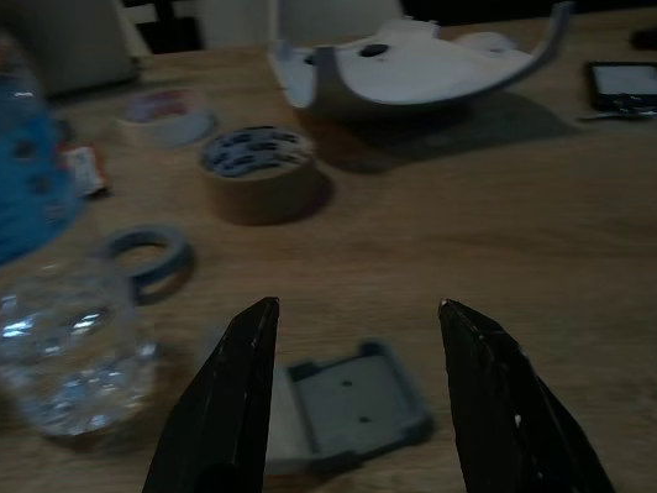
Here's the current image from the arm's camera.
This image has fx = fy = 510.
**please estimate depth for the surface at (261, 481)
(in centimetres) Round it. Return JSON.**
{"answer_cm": 8}

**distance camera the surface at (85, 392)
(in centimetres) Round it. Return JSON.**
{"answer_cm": 20}

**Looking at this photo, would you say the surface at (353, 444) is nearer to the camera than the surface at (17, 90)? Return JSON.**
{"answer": false}

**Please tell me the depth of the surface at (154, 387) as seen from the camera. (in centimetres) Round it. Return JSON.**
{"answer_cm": 23}

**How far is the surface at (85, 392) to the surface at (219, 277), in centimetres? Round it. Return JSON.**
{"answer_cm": 10}

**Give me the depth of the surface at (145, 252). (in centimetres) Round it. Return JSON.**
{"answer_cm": 31}

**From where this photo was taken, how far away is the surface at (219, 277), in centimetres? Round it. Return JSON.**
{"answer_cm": 29}

